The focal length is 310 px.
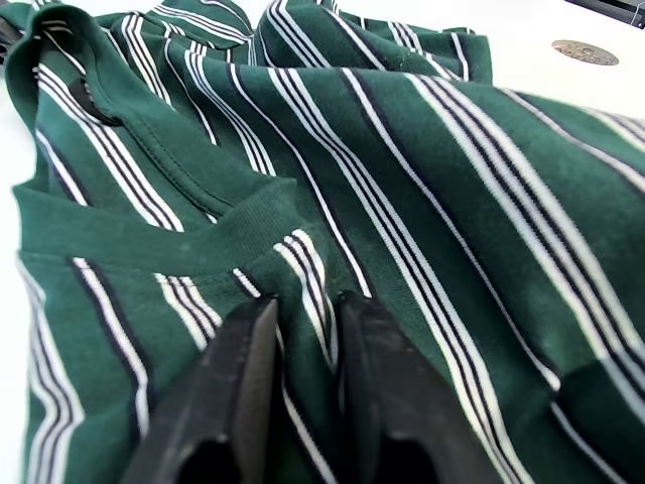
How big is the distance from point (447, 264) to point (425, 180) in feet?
0.090

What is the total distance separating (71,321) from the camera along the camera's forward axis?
92 mm

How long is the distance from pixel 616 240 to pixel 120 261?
5.47 inches

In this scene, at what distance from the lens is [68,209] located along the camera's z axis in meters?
0.112

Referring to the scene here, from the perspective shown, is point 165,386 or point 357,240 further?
point 357,240

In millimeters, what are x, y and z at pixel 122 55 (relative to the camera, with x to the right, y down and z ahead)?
(-103, -107, 158)

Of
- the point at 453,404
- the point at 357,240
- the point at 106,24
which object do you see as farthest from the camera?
the point at 106,24

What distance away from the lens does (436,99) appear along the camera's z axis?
8.6 centimetres

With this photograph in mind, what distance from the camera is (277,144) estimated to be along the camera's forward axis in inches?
5.03

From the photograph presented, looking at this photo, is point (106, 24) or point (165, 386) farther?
point (106, 24)

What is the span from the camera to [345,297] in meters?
0.089

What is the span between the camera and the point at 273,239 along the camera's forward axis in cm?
10.7

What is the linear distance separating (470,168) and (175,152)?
114mm

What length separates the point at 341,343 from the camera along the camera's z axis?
86mm

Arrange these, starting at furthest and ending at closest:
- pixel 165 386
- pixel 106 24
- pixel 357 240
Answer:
pixel 106 24 → pixel 357 240 → pixel 165 386

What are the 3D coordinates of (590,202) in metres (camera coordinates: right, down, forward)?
(0.063, -0.014, 0.071)

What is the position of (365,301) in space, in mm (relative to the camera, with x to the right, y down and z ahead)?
(13, 11, 86)

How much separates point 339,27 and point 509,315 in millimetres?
123

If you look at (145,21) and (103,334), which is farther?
(145,21)

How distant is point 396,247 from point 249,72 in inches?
3.60

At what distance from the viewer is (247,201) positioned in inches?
4.53

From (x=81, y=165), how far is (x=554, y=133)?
16.0 centimetres

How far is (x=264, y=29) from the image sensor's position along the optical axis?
139 mm
